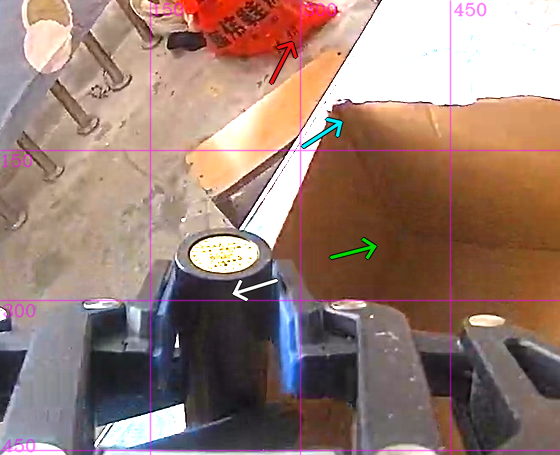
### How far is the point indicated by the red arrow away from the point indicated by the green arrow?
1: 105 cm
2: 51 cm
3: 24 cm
1

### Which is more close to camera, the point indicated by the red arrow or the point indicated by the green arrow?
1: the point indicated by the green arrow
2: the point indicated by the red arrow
1

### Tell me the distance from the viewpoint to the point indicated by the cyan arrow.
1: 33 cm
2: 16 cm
1

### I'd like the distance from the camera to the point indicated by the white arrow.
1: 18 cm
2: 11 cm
2

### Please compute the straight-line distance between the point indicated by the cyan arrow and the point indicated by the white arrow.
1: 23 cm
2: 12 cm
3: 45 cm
1

